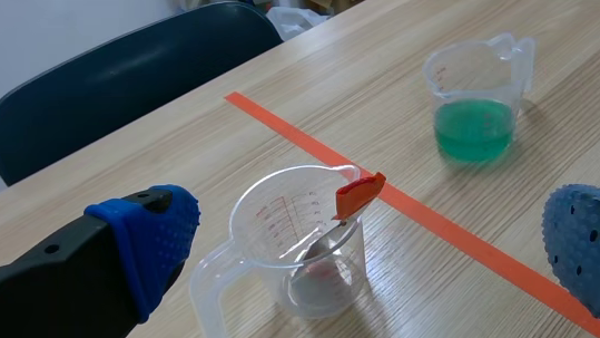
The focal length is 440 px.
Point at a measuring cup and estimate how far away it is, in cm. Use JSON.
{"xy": [478, 78], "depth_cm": 44.6}
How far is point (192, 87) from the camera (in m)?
0.67
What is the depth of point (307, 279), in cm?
27.9
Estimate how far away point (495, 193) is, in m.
0.39
